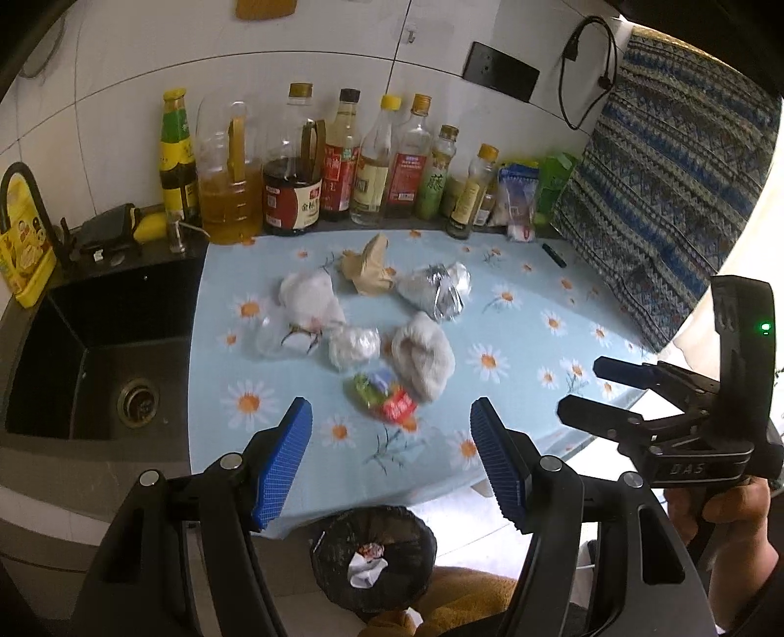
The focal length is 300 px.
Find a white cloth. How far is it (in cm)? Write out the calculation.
Position in the image: (423, 356)
Opposite edges: (399, 329), (447, 379)
Apparent size = √((447 − 399)² + (379 − 329)²) = 69 px
True size ≈ 8.0 cm
Depth = focal length × true size ÷ apparent size = 300 × 8.0 ÷ 69 = 34.8 cm
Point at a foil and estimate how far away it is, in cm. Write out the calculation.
Position in the image: (439, 288)
Opposite edges: (428, 266), (445, 320)
Apparent size = √((445 − 428)² + (320 − 266)²) = 57 px
True size ≈ 7.6 cm
Depth = focal length × true size ÷ apparent size = 300 × 7.6 ÷ 57 = 40.0 cm
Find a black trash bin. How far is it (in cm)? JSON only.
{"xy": [406, 540], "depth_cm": 54.5}
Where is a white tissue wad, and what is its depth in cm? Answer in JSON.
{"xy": [363, 574], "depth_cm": 47.8}
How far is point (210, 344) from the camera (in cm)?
32.2
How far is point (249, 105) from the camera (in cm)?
35.2
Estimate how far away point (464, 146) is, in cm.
54.1
